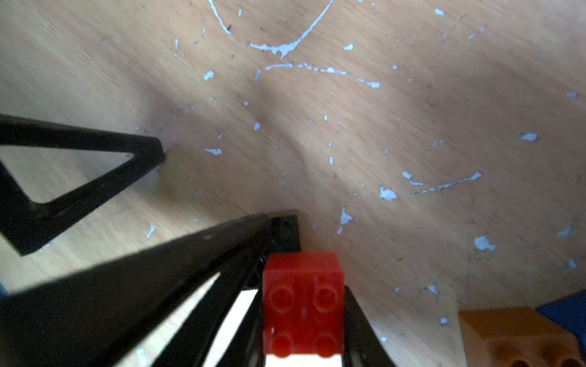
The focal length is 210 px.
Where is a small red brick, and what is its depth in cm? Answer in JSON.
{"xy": [303, 276], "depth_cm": 7.6}
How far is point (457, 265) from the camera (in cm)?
10.3
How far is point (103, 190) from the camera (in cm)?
10.3
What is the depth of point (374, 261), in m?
0.110
